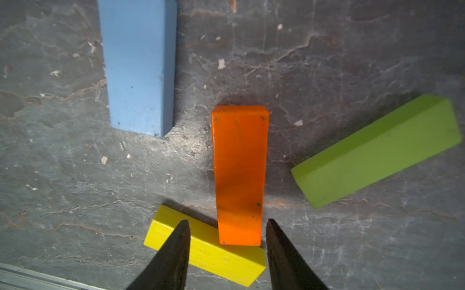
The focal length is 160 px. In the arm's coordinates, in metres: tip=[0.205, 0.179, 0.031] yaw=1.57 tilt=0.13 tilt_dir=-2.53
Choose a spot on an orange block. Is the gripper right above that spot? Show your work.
Orange block: at (239, 123)
Where the gripper would land: (230, 219)
Gap right in the image ~ 0.004 m
Gap up in the image ~ 0.060 m
Image right, in the arm's axes = (cos(yaw), sin(yaw)) = (cos(1.57), sin(1.57)) = (0.001, 1.000)
Image up, in the arm's axes = (-sin(yaw), cos(yaw)) = (-1.000, 0.001)
Move = gap right * image right + gap up * image up = 0.004 * (0.001, 1.000) + 0.060 * (-1.000, 0.001) = (-0.060, 0.004) m
New position = tip + move = (0.205, 0.179) + (-0.060, 0.004) = (0.145, 0.183) m
Length of the move = sqrt((-0.060)**2 + 0.004**2) = 0.060 m
Lined up (within 0.02 m)? 0.060 >= 0.02, so no
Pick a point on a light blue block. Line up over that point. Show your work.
Light blue block: at (138, 23)
Where the gripper would land: (230, 219)
Gap right in the image ~ -0.041 m
Gap up in the image ~ 0.100 m
Image right, in the arm's axes = (cos(yaw), sin(yaw)) = (cos(1.57), sin(1.57)) = (0.001, 1.000)
Image up, in the arm's axes = (-sin(yaw), cos(yaw)) = (-1.000, 0.001)
Move = gap right * image right + gap up * image up = -0.041 * (0.001, 1.000) + 0.100 * (-1.000, 0.001) = (-0.100, -0.041) m
New position = tip + move = (0.205, 0.179) + (-0.100, -0.041) = (0.105, 0.138) m
Length of the move = sqrt((-0.100)**2 + (-0.041)**2) = 0.108 m
Lined up already (within 0.02 m)? 0.108 >= 0.02, so no
